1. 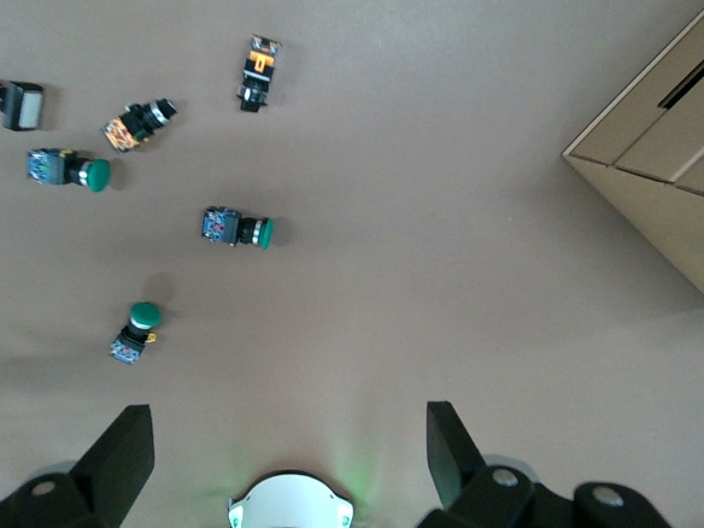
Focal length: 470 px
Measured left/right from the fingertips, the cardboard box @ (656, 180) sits 299 millimeters right.
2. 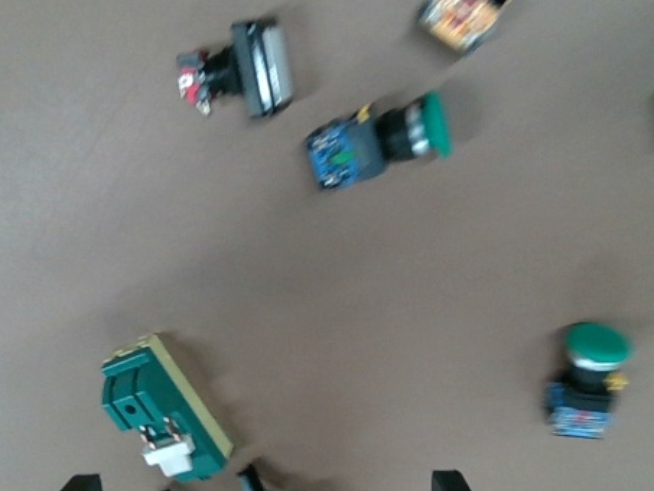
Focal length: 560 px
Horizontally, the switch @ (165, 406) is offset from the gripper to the left.
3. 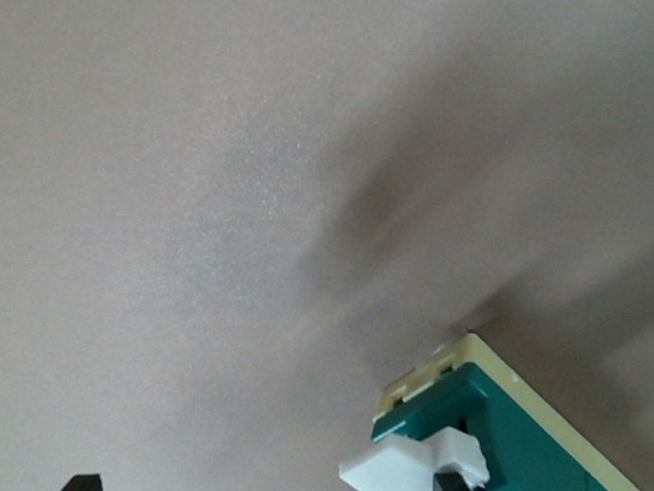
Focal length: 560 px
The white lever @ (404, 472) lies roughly 40 millimeters from the fingertips.
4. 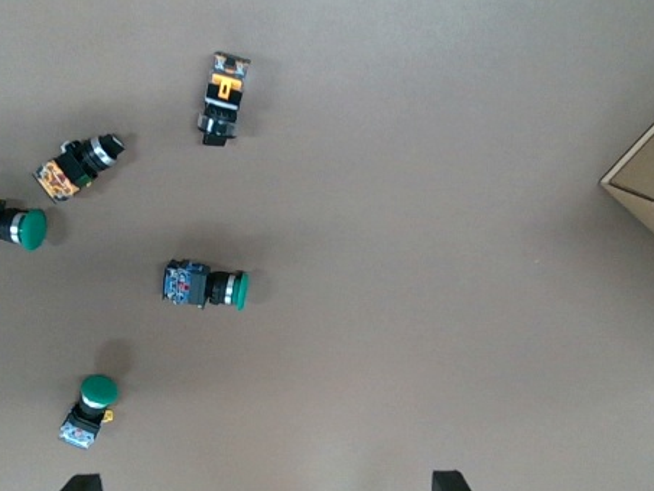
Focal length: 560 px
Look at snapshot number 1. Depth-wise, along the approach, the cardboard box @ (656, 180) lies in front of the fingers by 238 millimeters.
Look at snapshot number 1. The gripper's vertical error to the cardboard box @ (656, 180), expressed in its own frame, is 84 millimeters up.
